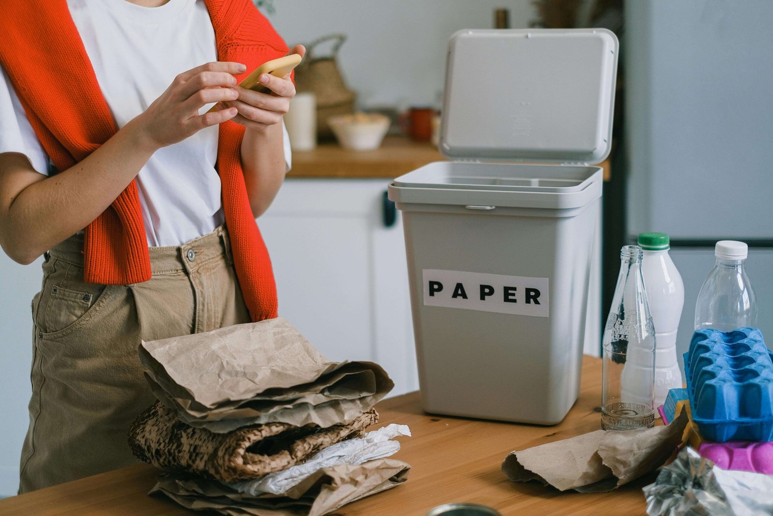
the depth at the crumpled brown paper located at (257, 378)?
1.27 m

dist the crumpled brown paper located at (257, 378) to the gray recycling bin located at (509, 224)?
0.39 m

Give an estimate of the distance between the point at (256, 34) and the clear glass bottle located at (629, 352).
0.71 m

